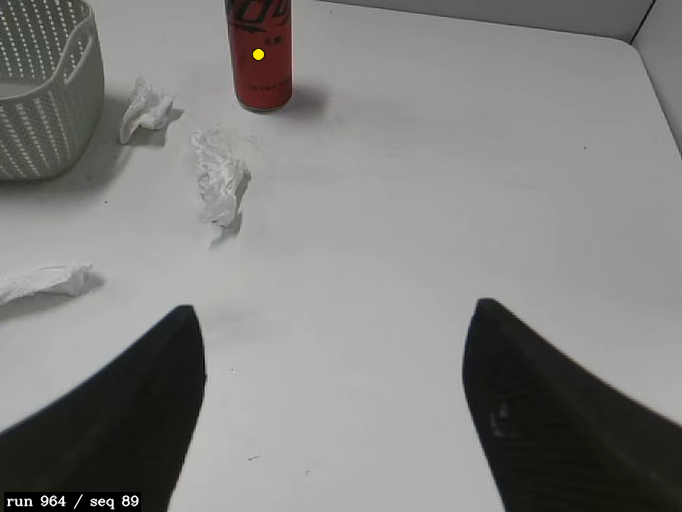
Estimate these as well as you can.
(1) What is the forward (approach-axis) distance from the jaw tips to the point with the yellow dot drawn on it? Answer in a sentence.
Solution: Depth-wise, along the approach, the point with the yellow dot drawn on it lies in front of the fingers by 36.4 centimetres.
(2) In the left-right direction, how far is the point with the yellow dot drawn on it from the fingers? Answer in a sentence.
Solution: The lateral shift required before the jaws line up with the point with the yellow dot drawn on it is 6.0 centimetres to the left.
